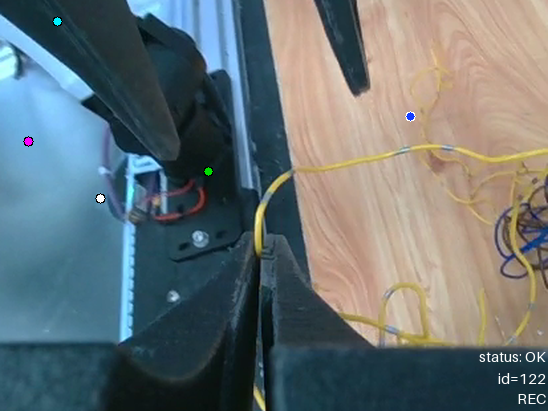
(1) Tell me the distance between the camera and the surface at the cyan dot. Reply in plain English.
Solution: The estimated depth of the surface at the cyan dot from the camera is 14.7 centimetres.
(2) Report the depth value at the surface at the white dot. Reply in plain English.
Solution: Measured from the camera, the surface at the white dot is 56.7 centimetres away.
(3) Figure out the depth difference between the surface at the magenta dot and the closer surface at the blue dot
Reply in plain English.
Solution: The depth of the surface at the magenta dot exceeds that of the surface at the blue dot by 19.6 centimetres.
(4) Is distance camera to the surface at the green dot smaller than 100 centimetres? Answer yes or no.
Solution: yes
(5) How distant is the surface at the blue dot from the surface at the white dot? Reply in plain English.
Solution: The estimated distance from the surface at the blue dot to the surface at the white dot is 30.9 centimetres.
